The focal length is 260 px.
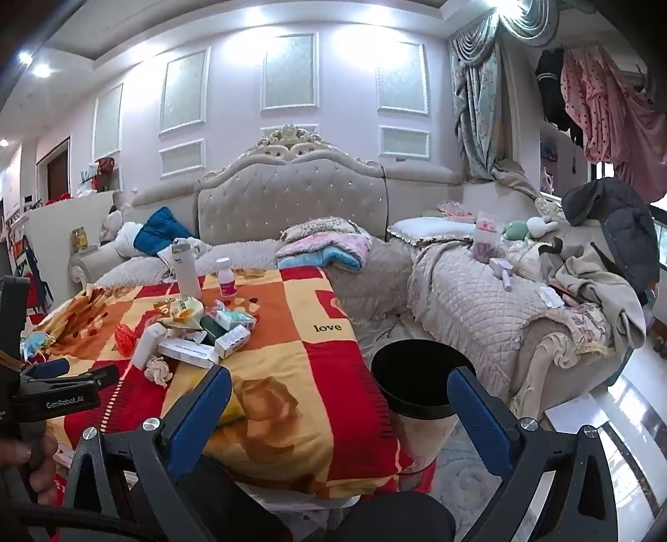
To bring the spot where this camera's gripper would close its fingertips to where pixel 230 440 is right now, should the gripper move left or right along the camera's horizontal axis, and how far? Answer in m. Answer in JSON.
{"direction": "left", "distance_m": 0.141}

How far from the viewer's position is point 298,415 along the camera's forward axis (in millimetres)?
329

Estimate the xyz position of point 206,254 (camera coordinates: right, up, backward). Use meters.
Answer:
(-0.839, 0.273, -1.523)

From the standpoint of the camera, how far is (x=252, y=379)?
395mm

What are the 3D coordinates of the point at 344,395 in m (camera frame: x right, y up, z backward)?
(0.015, -0.148, -0.365)

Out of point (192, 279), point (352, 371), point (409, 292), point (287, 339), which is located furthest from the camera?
point (409, 292)

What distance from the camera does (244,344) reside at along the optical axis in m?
0.477

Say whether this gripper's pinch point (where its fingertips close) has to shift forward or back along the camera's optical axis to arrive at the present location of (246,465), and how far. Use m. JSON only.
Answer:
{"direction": "forward", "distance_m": 0.152}

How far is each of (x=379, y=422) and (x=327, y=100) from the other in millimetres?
2279

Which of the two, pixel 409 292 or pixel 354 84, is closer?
pixel 409 292

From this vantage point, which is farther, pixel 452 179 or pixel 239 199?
pixel 452 179

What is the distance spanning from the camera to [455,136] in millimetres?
1896

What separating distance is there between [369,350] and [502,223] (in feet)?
3.302

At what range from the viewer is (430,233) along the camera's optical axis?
155.8cm

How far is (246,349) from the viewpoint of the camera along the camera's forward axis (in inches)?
18.52

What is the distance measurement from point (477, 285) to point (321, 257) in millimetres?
767

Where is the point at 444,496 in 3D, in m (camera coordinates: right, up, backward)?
(0.328, -0.599, -0.544)

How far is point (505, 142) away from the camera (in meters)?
1.393

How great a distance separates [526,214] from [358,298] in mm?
1255

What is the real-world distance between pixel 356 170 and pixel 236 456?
1983 millimetres

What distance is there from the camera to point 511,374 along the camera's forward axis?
2.180 feet

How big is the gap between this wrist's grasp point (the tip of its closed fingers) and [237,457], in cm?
26.8

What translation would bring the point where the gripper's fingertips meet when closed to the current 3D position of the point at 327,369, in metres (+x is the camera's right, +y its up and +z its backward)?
(-0.013, -0.085, -0.287)

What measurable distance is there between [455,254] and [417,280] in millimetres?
269

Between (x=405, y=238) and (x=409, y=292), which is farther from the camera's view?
(x=405, y=238)

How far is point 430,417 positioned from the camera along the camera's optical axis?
0.350 metres

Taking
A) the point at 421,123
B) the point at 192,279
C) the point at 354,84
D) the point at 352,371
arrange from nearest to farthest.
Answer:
the point at 352,371 → the point at 192,279 → the point at 354,84 → the point at 421,123
